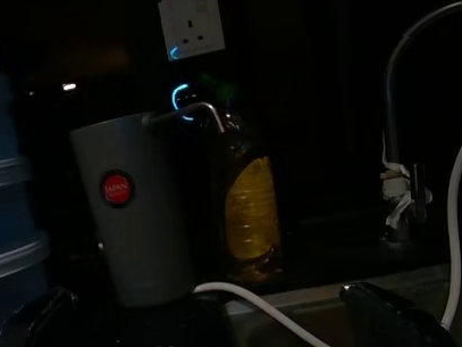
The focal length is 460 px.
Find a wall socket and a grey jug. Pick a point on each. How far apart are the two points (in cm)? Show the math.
Wall socket: pixel (193, 24), depth ≈ 61.4 cm
Grey jug: pixel (133, 207), depth ≈ 55.2 cm
Offset across the image ≈ 25.8 cm
Depth offset = 61.4 - 55.2 = 6.2 cm
Distance = sqrt(offset across the image^2 + depth offset^2) = sqrt(25.8^2 + 6.2^2) = 26.5 cm
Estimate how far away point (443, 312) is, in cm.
57.2
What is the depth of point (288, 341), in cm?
56.3
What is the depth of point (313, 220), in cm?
67.1
